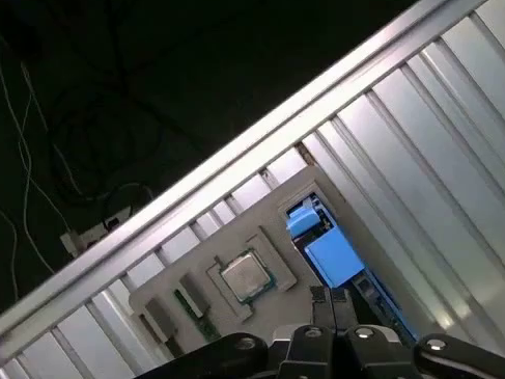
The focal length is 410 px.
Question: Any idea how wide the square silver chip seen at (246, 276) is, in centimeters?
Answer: 3

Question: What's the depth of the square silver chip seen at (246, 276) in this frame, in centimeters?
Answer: 35

